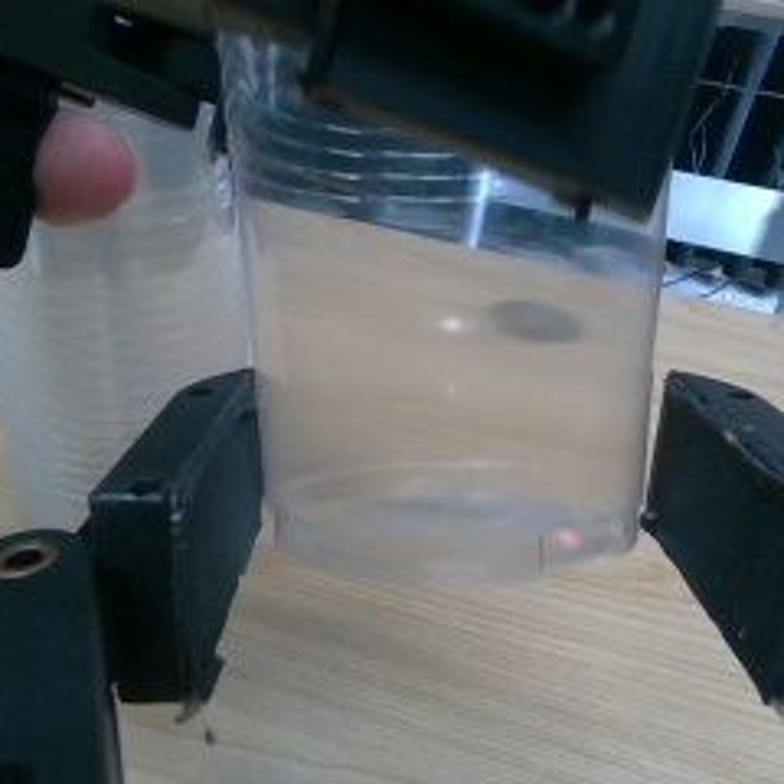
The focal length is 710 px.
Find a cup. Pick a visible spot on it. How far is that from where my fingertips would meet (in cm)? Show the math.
Where the fingertips would meet: pixel (443, 432), depth ≈ 11.2 cm
Cup: pixel (458, 302), depth ≈ 8.0 cm
Ahead = object depth - fingertip depth = 8.0 - 11.2 = -3.2 cm
Right of the fingertips ≈ -0.1 cm
Down from the fingertips ≈ -1.7 cm
Distance = sqrt(ahead^2 + right^2 + down^2) = sqrt((-3.2)^2 + (-0.1)^2 + (-1.7)^2) = 3.6 cm
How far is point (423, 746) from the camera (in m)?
0.176
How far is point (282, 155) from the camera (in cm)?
7.8
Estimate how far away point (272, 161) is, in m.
0.079
